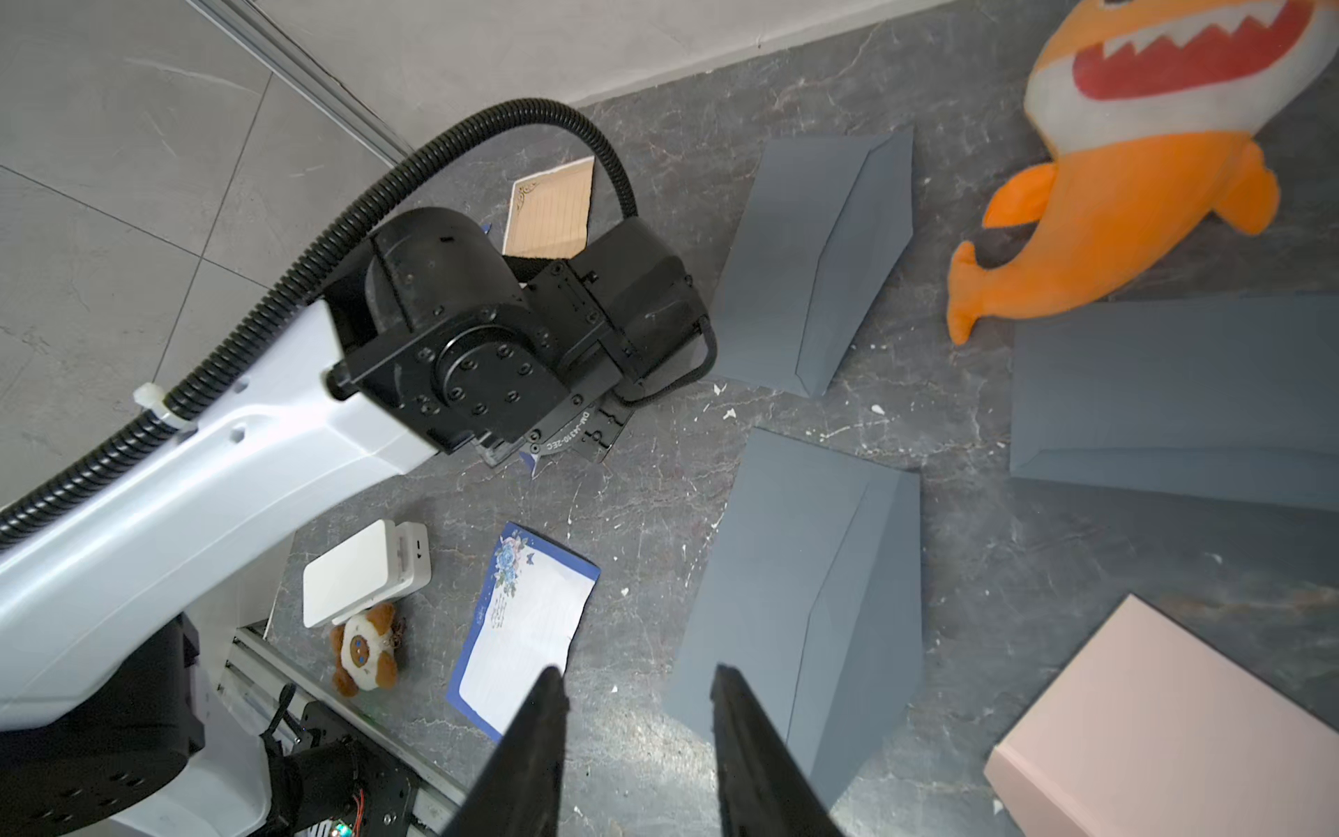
Query: Tell me if the envelope at column 825, row 224 would slide into a 7.6 inches opening without touching the sides.
A. No
B. Yes
Result: B
Query: Please, the length of the envelope at column 825, row 224?
A. 8.6 inches
B. 16.4 inches
Result: A
Query: Kindly provide the distance between the small bear toy at column 365, row 640 and the envelope at column 825, row 224.
A. 22.9 inches
B. 11.9 inches
Result: A
Query: From this photo, how wide is the small bear toy at column 365, row 640?
A. 4.1 inches
B. 2.6 inches
Result: B
